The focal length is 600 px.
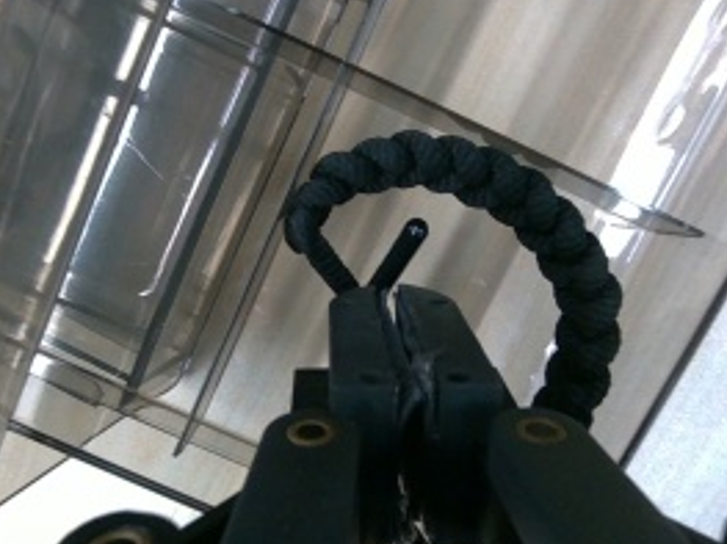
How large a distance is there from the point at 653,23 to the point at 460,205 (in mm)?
58

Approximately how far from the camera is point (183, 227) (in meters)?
0.151

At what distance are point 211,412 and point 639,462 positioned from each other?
11.0 cm

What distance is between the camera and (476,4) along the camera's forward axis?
0.141 m

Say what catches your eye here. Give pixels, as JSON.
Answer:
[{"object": "black braided paracord bracelet", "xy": [529, 216]}]

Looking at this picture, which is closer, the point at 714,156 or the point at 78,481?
the point at 714,156

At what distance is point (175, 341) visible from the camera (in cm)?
15.5

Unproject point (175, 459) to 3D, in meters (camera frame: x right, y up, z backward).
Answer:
(-0.051, -0.051, -0.160)

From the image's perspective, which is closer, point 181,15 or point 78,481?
point 181,15

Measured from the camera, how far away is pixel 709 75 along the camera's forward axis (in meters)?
0.139

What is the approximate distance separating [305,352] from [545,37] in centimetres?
9.4

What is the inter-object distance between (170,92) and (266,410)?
3.29 inches

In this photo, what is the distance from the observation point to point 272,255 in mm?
151

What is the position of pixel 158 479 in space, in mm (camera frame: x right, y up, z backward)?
(-56, -57, -161)

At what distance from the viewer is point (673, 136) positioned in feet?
0.461

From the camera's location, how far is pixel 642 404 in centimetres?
14.7

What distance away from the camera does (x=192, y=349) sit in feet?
0.509
